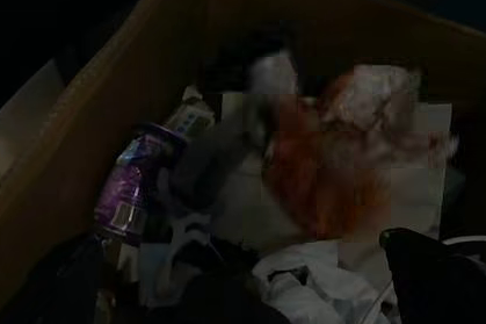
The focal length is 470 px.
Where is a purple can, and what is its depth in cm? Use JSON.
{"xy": [127, 201], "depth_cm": 38.2}
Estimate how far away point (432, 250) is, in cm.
9.4
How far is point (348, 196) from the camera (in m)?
0.354
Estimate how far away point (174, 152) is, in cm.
40.5
